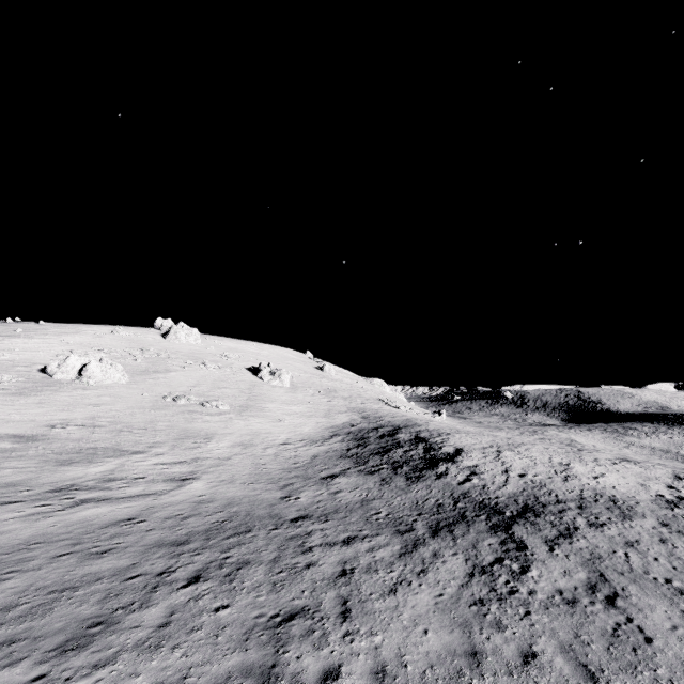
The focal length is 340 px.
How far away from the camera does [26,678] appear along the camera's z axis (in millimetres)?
6133

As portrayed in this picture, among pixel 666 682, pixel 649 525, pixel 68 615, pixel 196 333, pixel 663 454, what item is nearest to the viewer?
pixel 666 682

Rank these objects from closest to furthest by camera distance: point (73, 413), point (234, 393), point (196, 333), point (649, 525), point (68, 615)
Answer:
point (68, 615), point (649, 525), point (73, 413), point (234, 393), point (196, 333)

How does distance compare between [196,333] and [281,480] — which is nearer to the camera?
[281,480]

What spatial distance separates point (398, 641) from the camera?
289 inches

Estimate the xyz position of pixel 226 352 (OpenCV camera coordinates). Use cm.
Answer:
(-2219, 194, 6544)

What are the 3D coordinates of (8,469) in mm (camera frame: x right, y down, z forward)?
(-17151, 6558, 17562)

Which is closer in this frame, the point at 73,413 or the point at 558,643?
the point at 558,643

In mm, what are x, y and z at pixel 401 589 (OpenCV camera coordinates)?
(1604, 6692, 9250)

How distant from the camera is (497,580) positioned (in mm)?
9742

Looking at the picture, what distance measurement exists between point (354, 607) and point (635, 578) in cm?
820

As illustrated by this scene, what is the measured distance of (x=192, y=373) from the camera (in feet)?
159

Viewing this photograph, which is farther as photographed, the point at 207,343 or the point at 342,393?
the point at 207,343

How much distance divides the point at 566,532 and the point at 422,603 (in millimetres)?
7449

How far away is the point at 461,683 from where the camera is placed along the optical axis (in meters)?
6.32

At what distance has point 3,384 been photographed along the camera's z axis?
3078cm

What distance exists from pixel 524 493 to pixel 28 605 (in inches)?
733

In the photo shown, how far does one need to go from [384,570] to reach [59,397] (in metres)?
33.4

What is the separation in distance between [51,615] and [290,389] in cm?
4607

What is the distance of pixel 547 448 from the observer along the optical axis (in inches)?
1102

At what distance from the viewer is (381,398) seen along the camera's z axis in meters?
67.3

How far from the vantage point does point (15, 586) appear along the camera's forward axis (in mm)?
8820

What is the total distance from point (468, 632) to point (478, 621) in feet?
1.68
